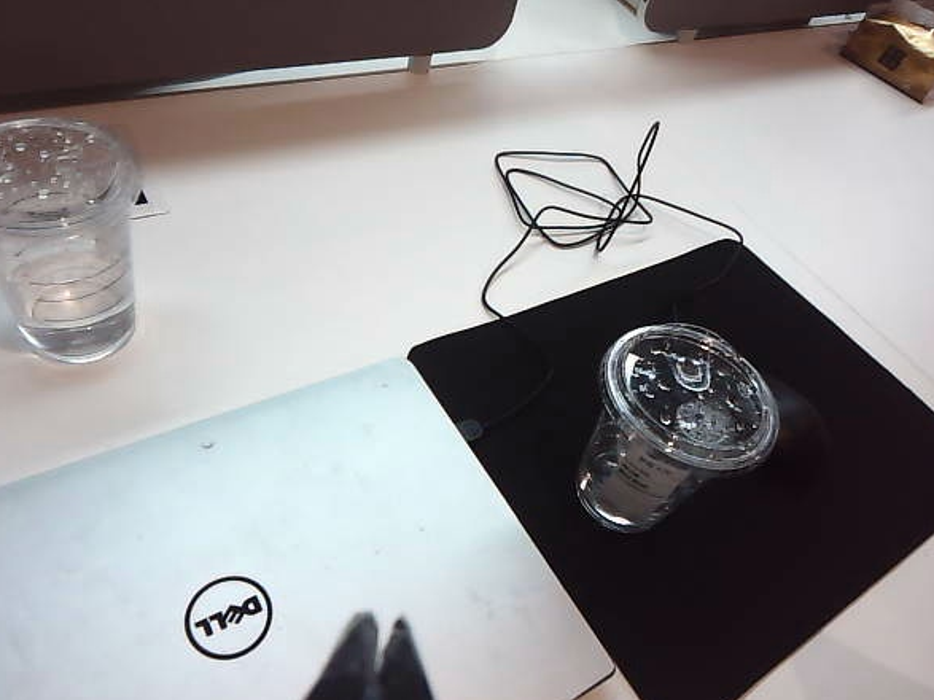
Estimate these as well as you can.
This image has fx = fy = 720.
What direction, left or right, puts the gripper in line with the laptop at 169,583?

left

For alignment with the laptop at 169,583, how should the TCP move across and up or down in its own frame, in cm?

13.2 cm to the left, 19.2 cm down

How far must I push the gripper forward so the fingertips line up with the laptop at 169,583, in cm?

~19.2 cm

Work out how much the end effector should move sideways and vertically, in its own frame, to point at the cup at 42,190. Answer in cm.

20.4 cm to the left, 2.7 cm down

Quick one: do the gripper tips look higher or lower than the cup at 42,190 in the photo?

lower

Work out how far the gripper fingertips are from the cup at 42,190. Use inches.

~14.3 in

